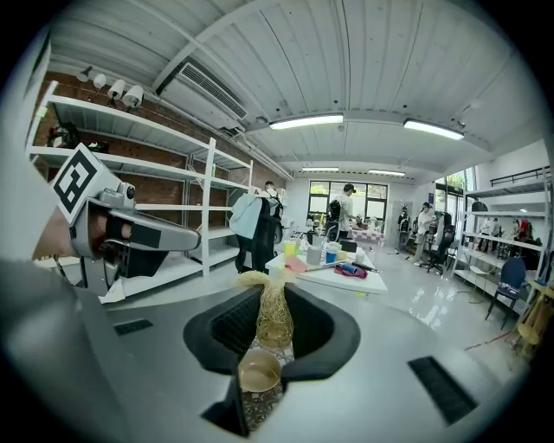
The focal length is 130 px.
Input: How do pixel (390, 253) and pixel (168, 146) compare, which is closer to the camera?
[A] pixel (390, 253) [B] pixel (168, 146)
Output: [B]
Input: Compare pixel (157, 263) with pixel (359, 138): which one is closer to the camera?
[A] pixel (157, 263) [B] pixel (359, 138)
Output: [A]
Input: how far between pixel (390, 253) and pixel (201, 267)
[A] 5.1 meters [B] 2.1 meters [C] 3.2 meters
Output: [A]
Input: Depth ordering question: pixel (299, 126) in front of pixel (294, 195) relative to the camera?
[A] Yes [B] No
Output: [A]
Input: How far away does pixel (201, 267) sit from the point where this was shot?
[A] 3.0 meters [B] 1.7 meters [C] 0.9 meters [D] 0.5 meters
Output: [B]
